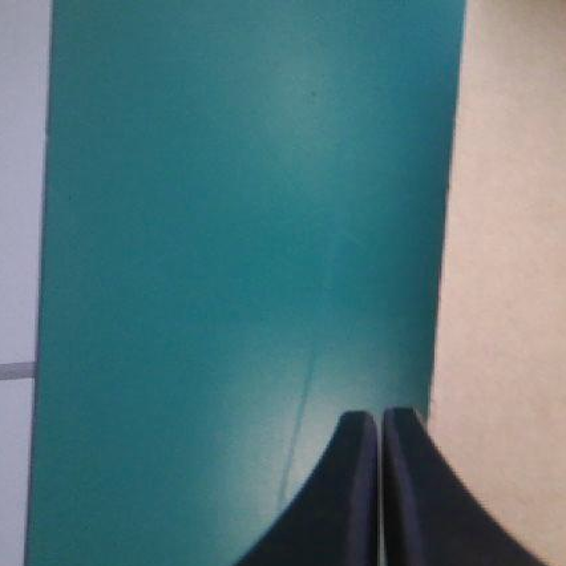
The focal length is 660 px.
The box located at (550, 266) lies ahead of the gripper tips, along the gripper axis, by 15.9 cm.
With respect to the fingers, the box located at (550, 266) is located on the right.
